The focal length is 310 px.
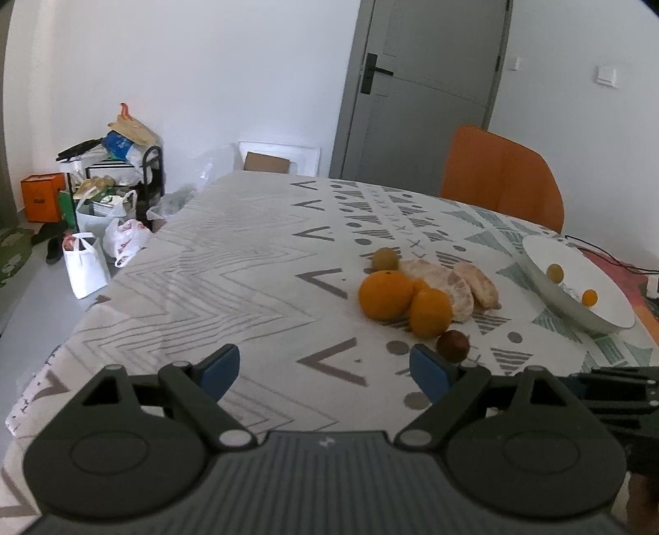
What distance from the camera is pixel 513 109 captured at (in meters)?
1.290

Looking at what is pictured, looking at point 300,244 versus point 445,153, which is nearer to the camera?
point 300,244

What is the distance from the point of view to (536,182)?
0.771 metres

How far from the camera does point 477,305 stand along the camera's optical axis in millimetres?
274

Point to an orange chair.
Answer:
(501, 173)

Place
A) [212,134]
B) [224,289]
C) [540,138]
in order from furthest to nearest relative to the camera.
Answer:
[212,134] → [540,138] → [224,289]

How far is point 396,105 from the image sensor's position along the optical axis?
1.483 metres

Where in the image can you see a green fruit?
(555, 272)

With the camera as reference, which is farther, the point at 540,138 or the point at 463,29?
the point at 463,29

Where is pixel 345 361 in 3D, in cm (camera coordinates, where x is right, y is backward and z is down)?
(1.0, -19.8, 6.2)

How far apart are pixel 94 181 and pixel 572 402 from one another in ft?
6.427

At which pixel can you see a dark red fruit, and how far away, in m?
[452, 345], 0.205 m

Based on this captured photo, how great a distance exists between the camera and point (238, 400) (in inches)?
6.15

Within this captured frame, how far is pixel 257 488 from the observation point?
0.043m

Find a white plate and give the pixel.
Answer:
(536, 264)

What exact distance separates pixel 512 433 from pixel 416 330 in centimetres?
17.0

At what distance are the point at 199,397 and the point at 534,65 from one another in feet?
5.968

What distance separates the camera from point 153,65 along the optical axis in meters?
1.246

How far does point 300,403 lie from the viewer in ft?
0.537

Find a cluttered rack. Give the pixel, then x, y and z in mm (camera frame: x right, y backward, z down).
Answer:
(118,173), at (-1177, -1376, -537)

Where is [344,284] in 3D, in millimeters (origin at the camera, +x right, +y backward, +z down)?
(13, -266, 14)

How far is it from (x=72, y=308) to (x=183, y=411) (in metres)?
1.533
